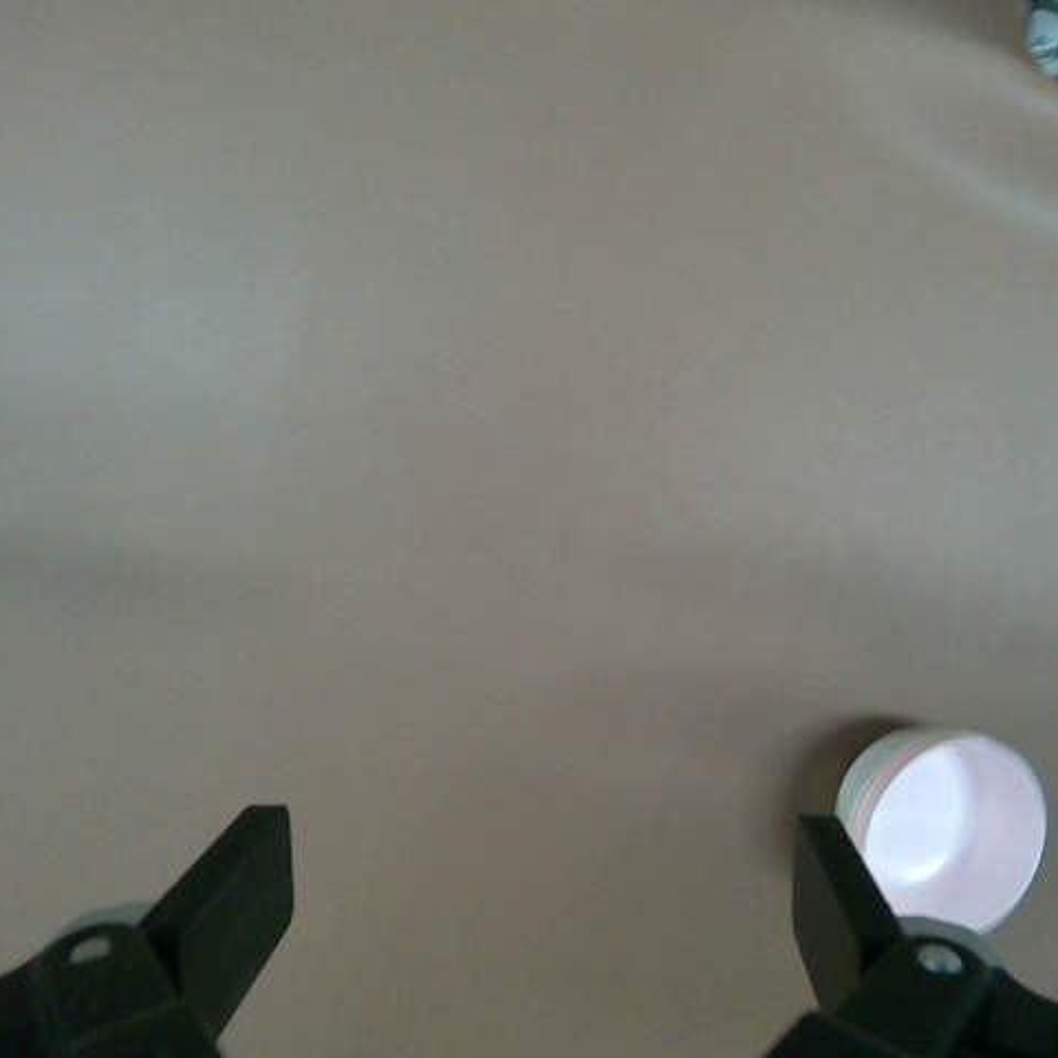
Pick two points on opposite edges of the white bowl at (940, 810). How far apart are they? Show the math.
Actual size ≈ 12.4 cm
Opposite edges: (839, 804), (1044, 845)
Size in the image = √((1044 − 839)² + (845 − 804)²) = 209 px
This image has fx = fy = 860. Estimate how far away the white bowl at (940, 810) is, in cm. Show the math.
Depth = focal length × actual size / size in the image = 860 × 12.4 / 209 = 51.0 cm
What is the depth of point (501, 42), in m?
0.476
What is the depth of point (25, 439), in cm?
47.0
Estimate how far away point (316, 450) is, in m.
0.486
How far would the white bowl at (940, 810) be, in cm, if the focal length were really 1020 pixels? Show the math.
Depth = focal length × actual size / size in the image = 1020 × 12.4 / 209 = 60.5 cm
